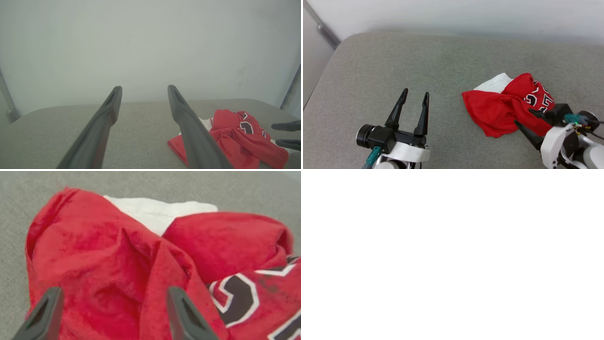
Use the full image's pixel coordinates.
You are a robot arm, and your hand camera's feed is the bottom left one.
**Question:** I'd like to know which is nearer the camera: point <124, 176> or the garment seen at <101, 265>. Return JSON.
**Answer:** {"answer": "garment seen at <101, 265>"}

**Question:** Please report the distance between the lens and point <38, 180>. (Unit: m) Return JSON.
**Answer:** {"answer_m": 0.288}

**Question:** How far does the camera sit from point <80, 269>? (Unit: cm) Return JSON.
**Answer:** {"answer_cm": 16.6}

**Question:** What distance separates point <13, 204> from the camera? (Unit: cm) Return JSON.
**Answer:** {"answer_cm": 26.2}

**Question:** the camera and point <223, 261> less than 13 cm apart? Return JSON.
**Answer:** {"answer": false}

